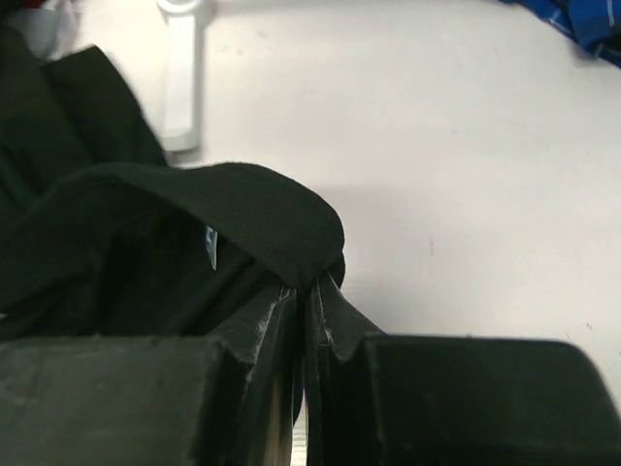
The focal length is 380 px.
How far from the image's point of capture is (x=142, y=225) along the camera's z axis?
25.1 cm

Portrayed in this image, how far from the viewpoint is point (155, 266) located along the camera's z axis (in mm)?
271

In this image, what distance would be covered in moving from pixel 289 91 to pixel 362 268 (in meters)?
0.194

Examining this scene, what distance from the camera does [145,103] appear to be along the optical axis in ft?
1.294

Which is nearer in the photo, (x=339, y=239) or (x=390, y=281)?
(x=339, y=239)

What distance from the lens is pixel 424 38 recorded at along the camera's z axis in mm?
393

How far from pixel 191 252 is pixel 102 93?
9.03 inches

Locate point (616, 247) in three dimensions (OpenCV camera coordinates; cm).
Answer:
(26.0, 1.4, 31.8)

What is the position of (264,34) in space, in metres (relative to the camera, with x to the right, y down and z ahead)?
(-0.047, -0.212, 0.409)

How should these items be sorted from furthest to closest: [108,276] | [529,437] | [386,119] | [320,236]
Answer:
1. [386,119]
2. [108,276]
3. [320,236]
4. [529,437]

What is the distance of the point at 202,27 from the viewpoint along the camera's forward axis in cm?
41.2

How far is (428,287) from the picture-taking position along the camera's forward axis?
31.9 centimetres

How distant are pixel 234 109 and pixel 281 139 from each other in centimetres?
6.1

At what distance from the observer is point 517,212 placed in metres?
0.332

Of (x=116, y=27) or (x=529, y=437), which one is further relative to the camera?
(x=116, y=27)

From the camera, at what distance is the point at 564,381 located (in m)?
0.032

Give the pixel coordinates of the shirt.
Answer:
(193,223)

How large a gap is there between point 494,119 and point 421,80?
80mm
